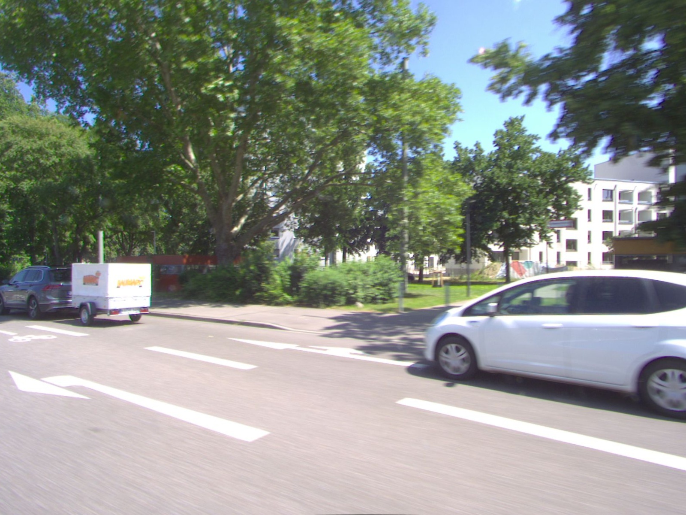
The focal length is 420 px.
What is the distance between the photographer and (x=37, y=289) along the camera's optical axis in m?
13.2

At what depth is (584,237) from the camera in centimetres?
5695

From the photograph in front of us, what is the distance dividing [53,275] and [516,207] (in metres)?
31.2

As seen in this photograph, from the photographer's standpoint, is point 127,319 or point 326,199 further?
point 326,199

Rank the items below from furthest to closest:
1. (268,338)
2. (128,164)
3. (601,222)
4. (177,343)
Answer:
(601,222)
(128,164)
(268,338)
(177,343)

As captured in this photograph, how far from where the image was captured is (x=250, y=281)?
16.4 m

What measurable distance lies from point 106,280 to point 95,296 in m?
0.73

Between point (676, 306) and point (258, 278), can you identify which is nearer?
point (676, 306)

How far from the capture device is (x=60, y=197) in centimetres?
2879

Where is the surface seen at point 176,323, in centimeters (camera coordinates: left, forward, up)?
(476, 1232, -182)

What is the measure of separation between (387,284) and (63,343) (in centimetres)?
1083

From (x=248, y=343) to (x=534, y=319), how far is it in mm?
5802

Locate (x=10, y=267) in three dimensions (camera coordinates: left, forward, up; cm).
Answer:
(2645, 3509, -80)

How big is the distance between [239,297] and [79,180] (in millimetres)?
16032

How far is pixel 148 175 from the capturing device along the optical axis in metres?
21.0

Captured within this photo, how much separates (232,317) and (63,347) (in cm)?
472

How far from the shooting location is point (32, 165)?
32.4m

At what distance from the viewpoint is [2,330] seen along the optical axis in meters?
10.7

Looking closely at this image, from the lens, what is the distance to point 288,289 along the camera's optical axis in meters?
16.0

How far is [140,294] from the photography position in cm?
1202

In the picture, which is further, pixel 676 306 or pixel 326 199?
pixel 326 199

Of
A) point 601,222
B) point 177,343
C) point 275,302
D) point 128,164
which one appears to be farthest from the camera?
point 601,222

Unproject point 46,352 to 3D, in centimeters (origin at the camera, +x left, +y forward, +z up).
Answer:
(546, 804, -168)
